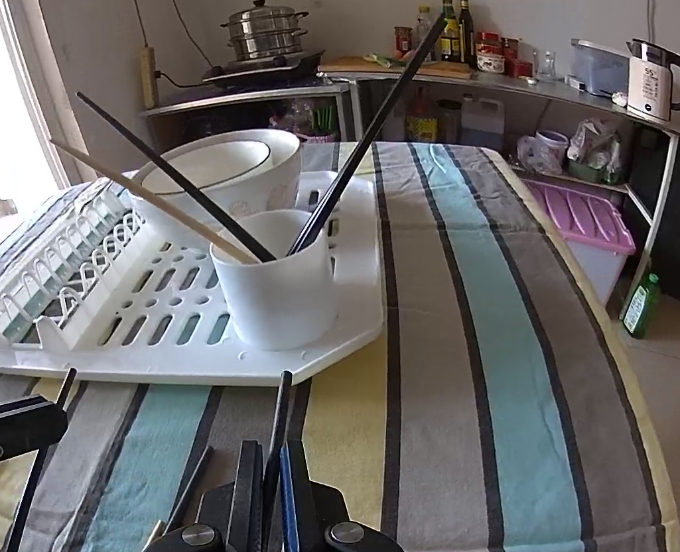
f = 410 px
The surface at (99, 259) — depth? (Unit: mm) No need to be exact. 363 mm
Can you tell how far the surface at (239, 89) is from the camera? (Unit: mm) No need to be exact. 1191 mm
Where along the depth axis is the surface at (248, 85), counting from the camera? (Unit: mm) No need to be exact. 1192 mm
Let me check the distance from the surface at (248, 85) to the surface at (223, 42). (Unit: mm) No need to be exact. 517 mm
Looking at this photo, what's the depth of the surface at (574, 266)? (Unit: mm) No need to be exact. 317 mm
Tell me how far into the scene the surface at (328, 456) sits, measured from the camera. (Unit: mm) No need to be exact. 191 mm
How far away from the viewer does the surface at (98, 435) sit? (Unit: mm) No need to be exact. 199 mm
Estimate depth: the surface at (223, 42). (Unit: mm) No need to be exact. 1483 mm
